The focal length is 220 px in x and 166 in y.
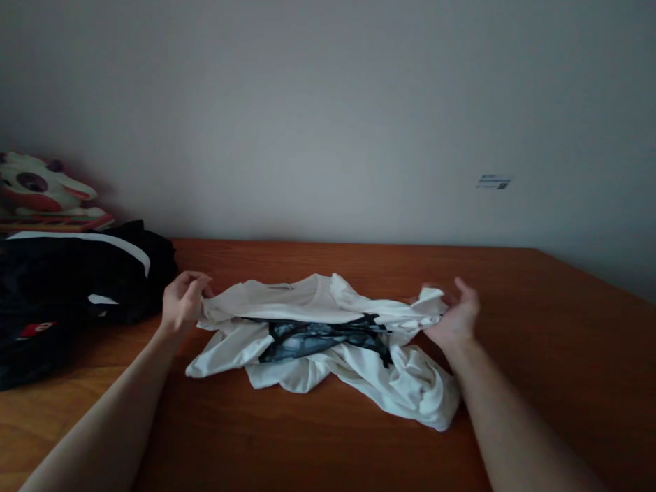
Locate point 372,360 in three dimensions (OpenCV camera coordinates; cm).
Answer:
(5.9, 21.3, 32.4)

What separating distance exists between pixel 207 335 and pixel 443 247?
74.1cm

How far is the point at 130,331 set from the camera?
0.313 m

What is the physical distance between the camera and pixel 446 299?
395 millimetres

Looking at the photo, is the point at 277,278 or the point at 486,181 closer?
the point at 277,278

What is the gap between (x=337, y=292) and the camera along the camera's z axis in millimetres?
464

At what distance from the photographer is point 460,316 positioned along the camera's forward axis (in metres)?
0.361

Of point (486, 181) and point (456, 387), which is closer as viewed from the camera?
point (456, 387)

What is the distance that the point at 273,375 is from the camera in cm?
28.4

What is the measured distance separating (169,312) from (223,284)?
6.95 inches

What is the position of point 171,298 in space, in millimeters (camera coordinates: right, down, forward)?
(-241, 108, 292)

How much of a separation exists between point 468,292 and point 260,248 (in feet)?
1.557

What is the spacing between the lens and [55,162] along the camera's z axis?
1.408 feet

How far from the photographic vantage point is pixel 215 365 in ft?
0.867

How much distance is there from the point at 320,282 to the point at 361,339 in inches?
7.64

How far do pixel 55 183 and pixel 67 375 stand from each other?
2.033ft

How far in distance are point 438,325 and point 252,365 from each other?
0.966ft

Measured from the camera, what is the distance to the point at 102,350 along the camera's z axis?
0.272 m

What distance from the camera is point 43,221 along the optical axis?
0.486m

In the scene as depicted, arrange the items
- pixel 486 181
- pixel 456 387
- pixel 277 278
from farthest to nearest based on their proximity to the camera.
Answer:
pixel 486 181, pixel 277 278, pixel 456 387

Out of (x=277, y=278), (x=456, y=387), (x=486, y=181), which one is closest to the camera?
(x=456, y=387)

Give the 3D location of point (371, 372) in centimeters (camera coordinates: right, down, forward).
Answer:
(5.4, 22.6, 30.8)
